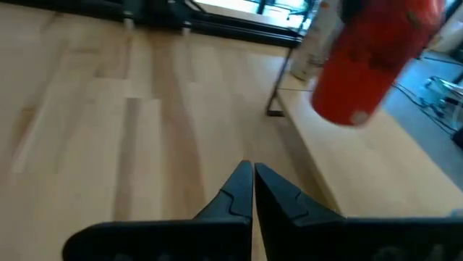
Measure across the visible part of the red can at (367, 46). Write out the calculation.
Physical span ≈ 5.8 cm
Edge pixels: (344, 28), (400, 72)
Span in the image = √((400 − 344)² + (72 − 28)²) = 71 px
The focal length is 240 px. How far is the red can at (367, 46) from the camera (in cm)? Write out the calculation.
Depth = focal length × physical span ÷ span in the image = 240 × 5.8 ÷ 71 = 19.6 cm
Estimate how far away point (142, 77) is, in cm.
35.4
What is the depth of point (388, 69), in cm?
18.9
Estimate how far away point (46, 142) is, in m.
0.240
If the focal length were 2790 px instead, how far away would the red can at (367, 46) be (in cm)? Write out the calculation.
Depth = focal length × physical span ÷ span in the image = 2790 × 5.8 ÷ 71 = 227.9 cm
